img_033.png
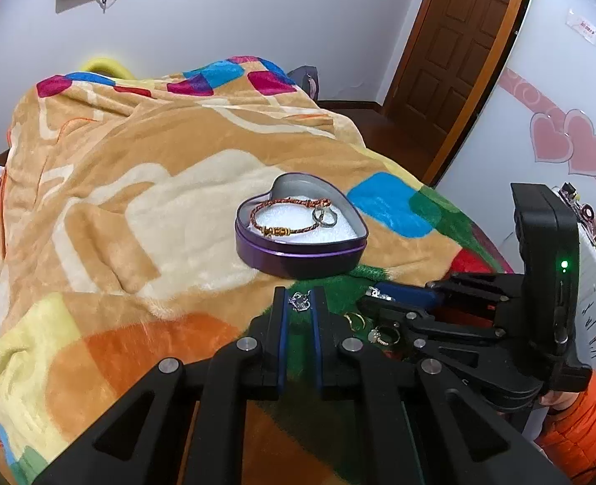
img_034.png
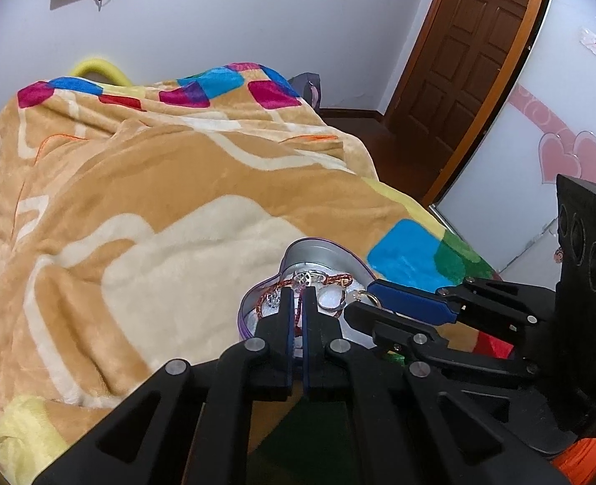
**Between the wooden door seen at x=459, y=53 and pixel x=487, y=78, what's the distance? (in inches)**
10.7 inches

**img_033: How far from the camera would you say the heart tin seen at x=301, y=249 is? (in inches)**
6.8 inches

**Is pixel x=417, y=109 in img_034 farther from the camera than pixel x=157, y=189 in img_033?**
yes

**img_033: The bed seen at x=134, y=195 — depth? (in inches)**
8.3 inches

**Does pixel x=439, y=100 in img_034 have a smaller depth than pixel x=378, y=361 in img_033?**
no

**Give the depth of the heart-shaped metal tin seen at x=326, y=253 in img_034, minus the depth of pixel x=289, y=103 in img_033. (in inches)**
-14.7 inches

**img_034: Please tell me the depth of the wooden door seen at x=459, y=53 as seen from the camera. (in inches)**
43.3 inches

